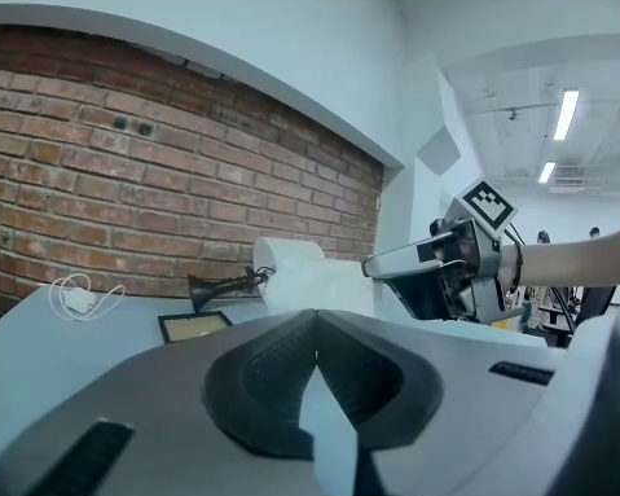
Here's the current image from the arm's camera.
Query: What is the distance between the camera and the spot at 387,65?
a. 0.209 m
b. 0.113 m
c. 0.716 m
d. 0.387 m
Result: c
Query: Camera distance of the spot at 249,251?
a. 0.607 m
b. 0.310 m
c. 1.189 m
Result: a
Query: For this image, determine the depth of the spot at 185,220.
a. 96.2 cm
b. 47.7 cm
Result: b
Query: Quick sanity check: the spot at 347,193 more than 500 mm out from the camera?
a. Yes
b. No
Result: a
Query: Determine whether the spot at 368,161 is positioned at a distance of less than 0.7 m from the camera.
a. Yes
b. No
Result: b
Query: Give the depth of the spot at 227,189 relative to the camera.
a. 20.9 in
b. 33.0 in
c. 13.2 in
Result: a
